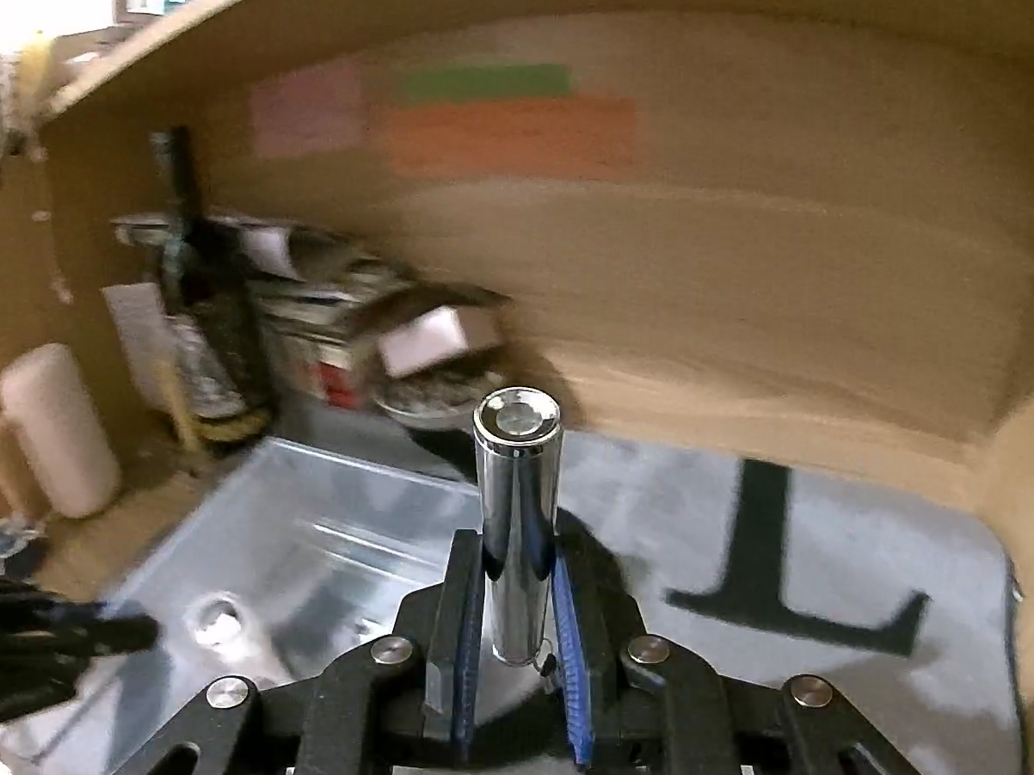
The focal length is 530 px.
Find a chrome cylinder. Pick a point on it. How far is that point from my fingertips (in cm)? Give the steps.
Where the fingertips would meet: pixel (515, 568), depth ≈ 12.9 cm
Chrome cylinder: pixel (518, 503), depth ≈ 9.6 cm
Ahead = object depth - fingertip depth = 9.6 - 12.9 = -3.3 cm
Right of the fingertips ≈ 0.0 cm
Down from the fingertips ≈ -2.2 cm
Distance = sqrt(ahead^2 + right^2 + down^2) = sqrt((-3.3)^2 + 0.0^2 + (-2.2)^2) = 4.0 cm
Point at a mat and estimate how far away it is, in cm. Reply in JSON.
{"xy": [870, 538], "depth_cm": 28.9}
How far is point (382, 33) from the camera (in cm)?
31.5
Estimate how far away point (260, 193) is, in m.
0.476
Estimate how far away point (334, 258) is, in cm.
44.1
